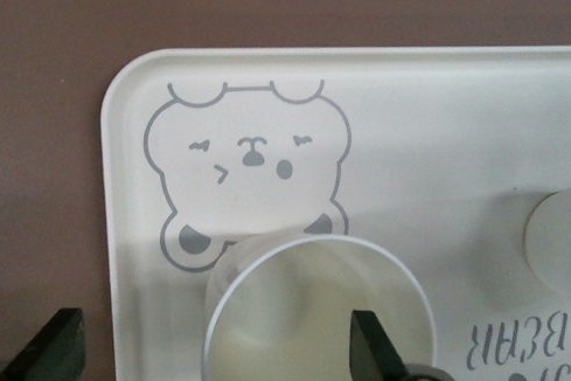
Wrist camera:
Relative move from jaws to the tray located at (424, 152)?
10.5 centimeters right, 6.1 centimeters up, 8.1 centimeters forward
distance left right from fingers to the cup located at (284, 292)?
2.9 centimeters right
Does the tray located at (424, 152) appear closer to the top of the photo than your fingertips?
yes
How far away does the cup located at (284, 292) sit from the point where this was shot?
21.9 centimeters
